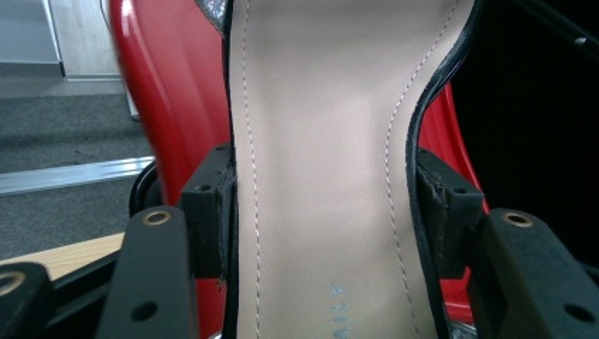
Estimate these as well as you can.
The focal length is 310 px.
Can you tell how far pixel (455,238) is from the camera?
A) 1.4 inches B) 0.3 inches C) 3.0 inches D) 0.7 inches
C
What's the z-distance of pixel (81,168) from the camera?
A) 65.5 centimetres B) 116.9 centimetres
B
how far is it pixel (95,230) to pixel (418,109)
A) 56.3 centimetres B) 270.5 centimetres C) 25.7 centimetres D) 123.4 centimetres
D
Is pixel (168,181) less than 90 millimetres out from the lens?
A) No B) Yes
A
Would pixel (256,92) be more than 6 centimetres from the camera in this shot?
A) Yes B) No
A
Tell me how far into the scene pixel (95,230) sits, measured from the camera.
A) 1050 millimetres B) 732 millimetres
A
